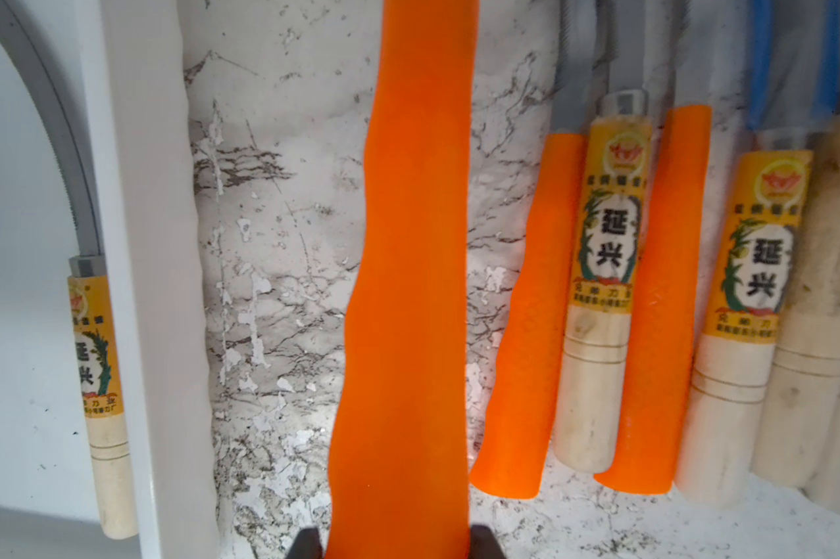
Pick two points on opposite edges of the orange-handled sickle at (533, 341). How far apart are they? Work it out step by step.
Physical span ~ 14.3 cm
Edges: (501, 496), (578, 133)
Span in pixels = sqrt((578 - 501)**2 + (496 - 133)**2) = 371 px
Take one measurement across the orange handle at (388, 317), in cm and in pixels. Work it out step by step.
Physical span ~ 2.4 cm
Edges: (346, 315), (465, 322)
Span in pixels = sqrt((465 - 346)**2 + (322 - 315)**2) = 119 px
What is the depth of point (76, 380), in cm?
23.1
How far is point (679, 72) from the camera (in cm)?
16.0
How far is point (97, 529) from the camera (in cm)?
25.2
